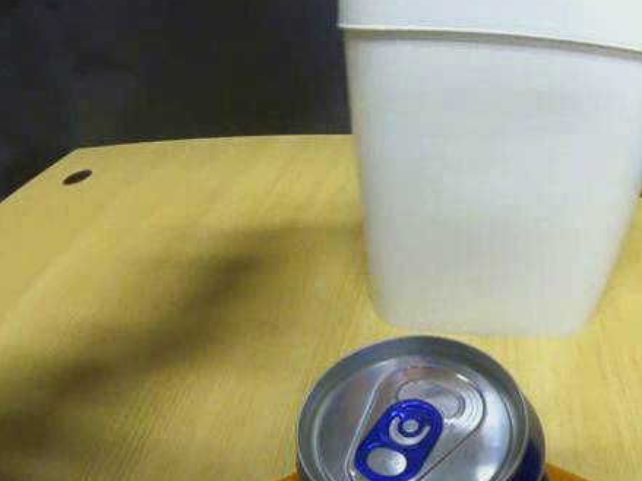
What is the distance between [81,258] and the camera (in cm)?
51.1

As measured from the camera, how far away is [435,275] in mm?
318

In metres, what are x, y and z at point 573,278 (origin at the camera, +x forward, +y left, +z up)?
(0.284, -0.170, -0.028)

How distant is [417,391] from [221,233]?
436 millimetres

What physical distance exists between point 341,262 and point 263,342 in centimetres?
12.5

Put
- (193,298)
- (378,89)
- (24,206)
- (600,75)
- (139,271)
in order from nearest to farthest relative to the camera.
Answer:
(600,75) → (378,89) → (193,298) → (139,271) → (24,206)

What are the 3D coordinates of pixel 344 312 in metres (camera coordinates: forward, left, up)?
(0.385, -0.019, -0.067)

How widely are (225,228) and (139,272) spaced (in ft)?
0.372

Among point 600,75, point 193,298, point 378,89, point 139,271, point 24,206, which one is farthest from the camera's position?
point 24,206

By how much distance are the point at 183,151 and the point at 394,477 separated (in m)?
0.743

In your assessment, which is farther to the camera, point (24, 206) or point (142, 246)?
point (24, 206)

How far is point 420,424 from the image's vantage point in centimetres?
9.9

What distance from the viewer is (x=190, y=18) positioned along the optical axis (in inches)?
23.90

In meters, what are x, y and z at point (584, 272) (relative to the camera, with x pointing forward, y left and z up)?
(0.278, -0.175, -0.023)

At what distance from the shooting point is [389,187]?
289mm

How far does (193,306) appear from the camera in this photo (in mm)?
414

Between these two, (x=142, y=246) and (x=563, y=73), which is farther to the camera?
(x=142, y=246)

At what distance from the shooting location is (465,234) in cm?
28.9

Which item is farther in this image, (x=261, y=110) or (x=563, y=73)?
(x=261, y=110)

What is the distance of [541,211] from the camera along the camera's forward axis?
0.857 feet

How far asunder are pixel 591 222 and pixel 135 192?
58.7 centimetres

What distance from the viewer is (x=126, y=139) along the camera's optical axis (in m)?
0.827

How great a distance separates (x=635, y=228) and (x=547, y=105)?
31.2 cm
